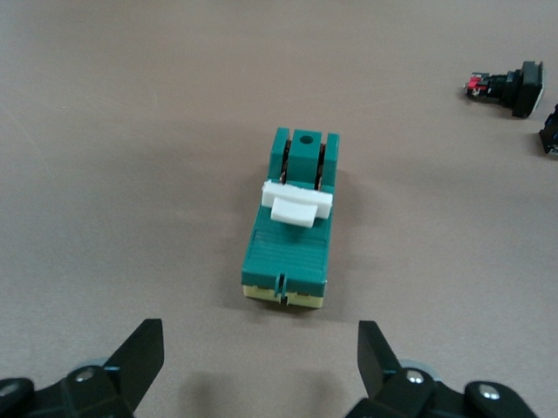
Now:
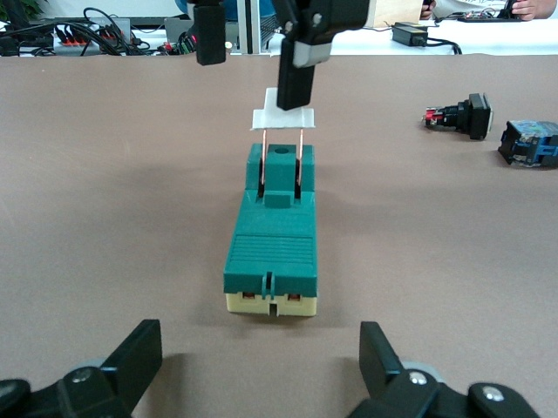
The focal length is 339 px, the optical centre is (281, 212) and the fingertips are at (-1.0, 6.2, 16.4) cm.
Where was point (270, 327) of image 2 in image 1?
[280, 314]
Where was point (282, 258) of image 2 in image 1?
[296, 260]
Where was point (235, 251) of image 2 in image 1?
[253, 248]
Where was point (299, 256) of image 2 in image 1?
[311, 259]
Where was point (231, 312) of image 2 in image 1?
[247, 296]
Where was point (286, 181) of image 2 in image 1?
[307, 173]
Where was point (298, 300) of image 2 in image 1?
[306, 296]
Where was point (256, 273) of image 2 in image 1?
[271, 273]
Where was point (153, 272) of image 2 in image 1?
[177, 249]
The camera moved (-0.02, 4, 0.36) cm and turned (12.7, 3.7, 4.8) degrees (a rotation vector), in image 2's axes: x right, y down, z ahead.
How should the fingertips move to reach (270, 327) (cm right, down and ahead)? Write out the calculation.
Match in image 1: (280, 314)
Lens distortion: small
With the camera's turn undone = (280, 314) rotated by (-12.7, -3.7, -4.8) degrees = (270, 404)
Disparity in y = 404 - 327 = 77 px
Pixels from centre = 404 - 212 = 192 px
Depth = (focal length * move down - pixels from centre * move ahead) / disparity = (339 * 4 - 192 * 0.36) / 77 = (1356 - 69.12) / 77 = 1286.88 / 77 = 16.7 cm
Right of the camera = (x - centre x) * depth / focal length = (270 - 281) * 16.7 / 339 = -0.5 cm
Down from the camera = (y - centre y) * depth / focal length = (327 - 212) * 16.7 / 339 = 5.7 cm
From the fingertips = (right, down, depth) - fingertips = (-0.5, 5.7, 16.7) - (-1.0, 6.2, 16.4) = (0.5, -0.5, 0.3) cm
Would closing now pinch that exact spot? yes
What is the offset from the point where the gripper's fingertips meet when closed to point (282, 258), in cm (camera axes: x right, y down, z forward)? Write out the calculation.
Match in image 1: (296, 260)
Lens distortion: small
With the camera's turn undone = (296, 260) rotated by (-12.7, -3.7, -4.8) degrees = (282, 340)
Disparity in y = 340 - 258 = 82 px
Pixels from centre = 340 - 212 = 128 px
Depth = (focal length * move down - pixels from centre * move ahead) / disparity = (339 * 4 - 128 * 0.36) / 82 = (1356 - 46.08) / 82 = 1309.92 / 82 = 16.0 cm
Right of the camera = (x - centre x) * depth / focal length = (282 - 281) * 16.0 / 339 = 0.0 cm
Down from the camera = (y - centre y) * depth / focal length = (258 - 212) * 16.0 / 339 = 2.2 cm
From the fingertips = (right, down, depth) - fingertips = (0.0, 2.2, 16.0) - (-1.0, 6.2, 16.4) = (1.0, -4.0, -0.4) cm
Would closing now pinch that exact spot? no
